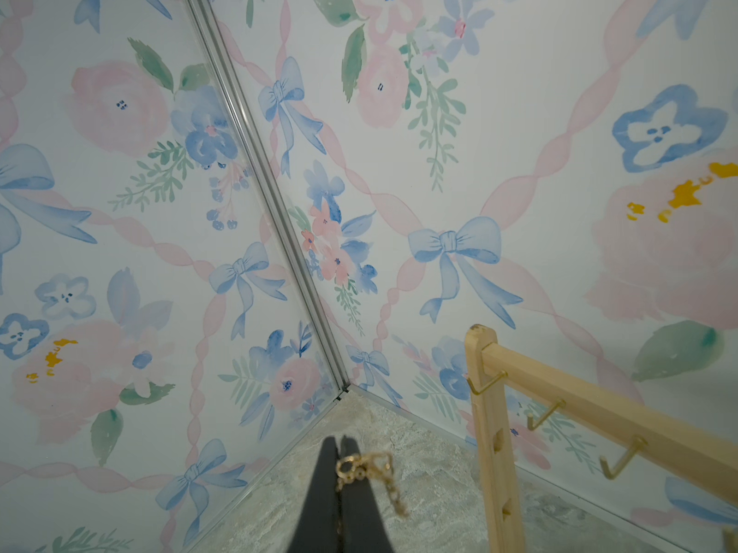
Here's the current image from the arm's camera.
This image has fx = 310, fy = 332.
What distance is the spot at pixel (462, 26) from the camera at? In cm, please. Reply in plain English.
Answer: The spot at pixel (462, 26) appears at a camera distance of 33.3 cm.
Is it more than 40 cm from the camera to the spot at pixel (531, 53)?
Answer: No
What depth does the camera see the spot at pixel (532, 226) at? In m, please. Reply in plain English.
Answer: The estimated depth of the spot at pixel (532, 226) from the camera is 0.373 m.
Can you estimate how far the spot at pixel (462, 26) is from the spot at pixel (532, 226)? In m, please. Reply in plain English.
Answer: The actual distance between the spot at pixel (532, 226) and the spot at pixel (462, 26) is close to 0.214 m.
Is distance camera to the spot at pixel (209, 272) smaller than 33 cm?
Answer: No
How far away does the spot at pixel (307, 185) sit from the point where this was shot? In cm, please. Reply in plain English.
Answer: The spot at pixel (307, 185) sits 61.0 cm from the camera.
